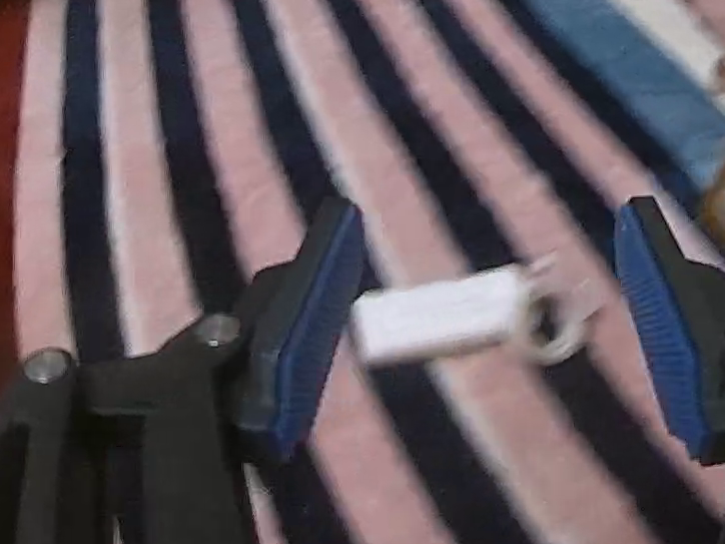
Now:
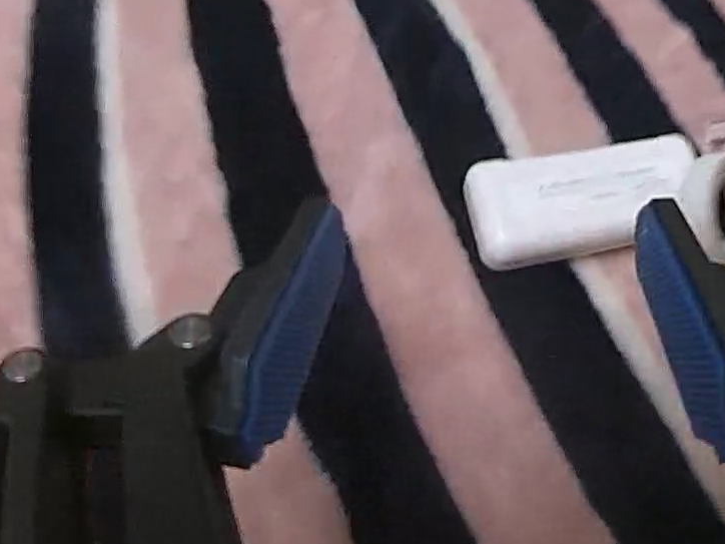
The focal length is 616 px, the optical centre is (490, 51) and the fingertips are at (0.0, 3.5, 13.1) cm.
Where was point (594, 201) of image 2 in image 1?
[441, 318]
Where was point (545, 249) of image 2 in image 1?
[407, 352]
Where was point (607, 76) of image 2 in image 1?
[469, 224]
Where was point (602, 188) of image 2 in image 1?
[451, 309]
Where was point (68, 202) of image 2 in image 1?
[99, 331]
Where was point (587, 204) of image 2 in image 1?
[436, 321]
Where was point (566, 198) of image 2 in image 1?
[421, 317]
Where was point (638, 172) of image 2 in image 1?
[477, 298]
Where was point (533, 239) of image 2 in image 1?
[399, 345]
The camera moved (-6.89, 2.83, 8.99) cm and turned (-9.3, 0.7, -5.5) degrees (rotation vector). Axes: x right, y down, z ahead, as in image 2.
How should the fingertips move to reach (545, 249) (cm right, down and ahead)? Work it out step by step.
In image 1: (407, 352)
Lens distortion: too large to triangulate
Estimated depth ≈ 18.4 cm
Right of the camera ≈ 1.7 cm
Down from the camera ≈ 6.2 cm
From the fingertips = (right, down, depth) − fingertips = (1.7, 6.2, 18.4) − (0.0, 3.5, 13.1) = (1.7, 2.7, 5.3) cm
Between the fingers? no
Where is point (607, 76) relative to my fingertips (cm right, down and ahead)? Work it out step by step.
In image 1: (469, 224)
Lens distortion: small
With the camera's turn undone = (469, 224) rotated by (9.3, -0.7, 5.5) degrees = (451, 117)
Parallax in x = 451 − 607 = -156 px
Pixels from centre = 451 − 490 = -39 px
Depth = (focal length × move right − pixels from centre × move ahead) ÷ parallax = (616 × (-6.89) − (-39) × 8.99) ÷ (-156) = (-4244.24 − (-350.61)) ÷ (-156) = -3893.63 ÷ (-156) = 25.0 cm
Right of the camera = (x − centre x) × depth ÷ focal length = (607 − 490) × 25.0 ÷ 616 = 4.7 cm
Down from the camera = (y − centre y) × depth ÷ focal length = (76 − 51) × 25.0 ÷ 616 = 1.0 cm
From the fingertips = (right, down, depth) − fingertips = (4.7, 1.0, 25.0) − (0.0, 3.5, 13.1) = (4.7, -2.5, 11.9) cm
Between the fingers? no
